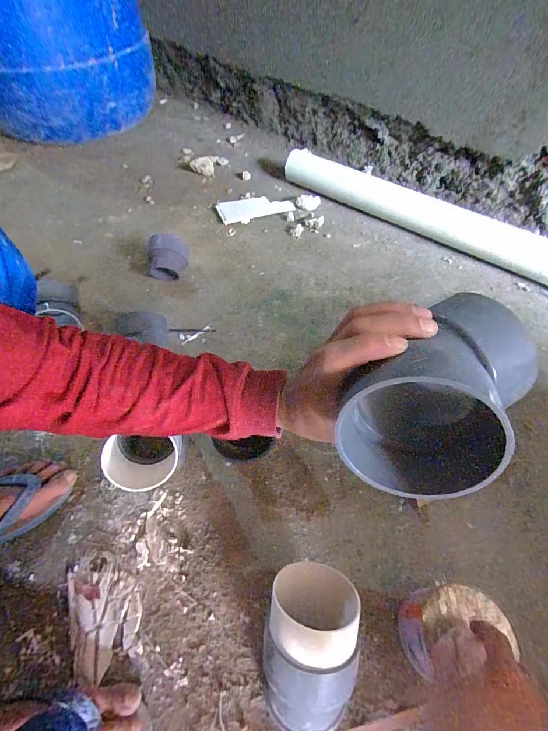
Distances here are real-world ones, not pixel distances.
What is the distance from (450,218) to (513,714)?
41.20 inches

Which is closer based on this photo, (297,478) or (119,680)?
(119,680)

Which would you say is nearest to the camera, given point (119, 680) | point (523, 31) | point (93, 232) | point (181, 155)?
point (119, 680)

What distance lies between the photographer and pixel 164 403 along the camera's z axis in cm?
32.4

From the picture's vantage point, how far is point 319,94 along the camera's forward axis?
1107 mm

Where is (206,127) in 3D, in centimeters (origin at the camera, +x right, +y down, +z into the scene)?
(-28.8, -100.9, 147.0)

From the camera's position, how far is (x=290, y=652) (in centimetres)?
32.1

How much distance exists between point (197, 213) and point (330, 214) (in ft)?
1.368

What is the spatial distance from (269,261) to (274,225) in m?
0.148

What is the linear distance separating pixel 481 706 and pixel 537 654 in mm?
97

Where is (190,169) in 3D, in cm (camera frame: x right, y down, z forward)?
(-29.3, -68.8, 121.3)

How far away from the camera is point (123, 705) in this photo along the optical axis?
14.86 inches

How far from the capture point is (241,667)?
1.389 feet

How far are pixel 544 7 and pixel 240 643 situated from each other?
131.6 cm

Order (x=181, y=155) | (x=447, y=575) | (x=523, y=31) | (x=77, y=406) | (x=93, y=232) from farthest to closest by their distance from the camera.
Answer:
(x=181, y=155), (x=93, y=232), (x=523, y=31), (x=447, y=575), (x=77, y=406)

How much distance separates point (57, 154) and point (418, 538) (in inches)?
67.82

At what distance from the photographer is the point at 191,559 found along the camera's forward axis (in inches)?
19.43

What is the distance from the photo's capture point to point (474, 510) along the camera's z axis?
53.3 cm

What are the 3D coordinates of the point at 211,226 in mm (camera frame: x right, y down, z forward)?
(-184, -412, 1026)

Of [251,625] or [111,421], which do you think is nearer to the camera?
[111,421]

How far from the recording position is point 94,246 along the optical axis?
1.005m

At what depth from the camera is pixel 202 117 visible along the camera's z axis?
4.973 feet

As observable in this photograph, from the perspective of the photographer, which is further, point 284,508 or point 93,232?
point 93,232
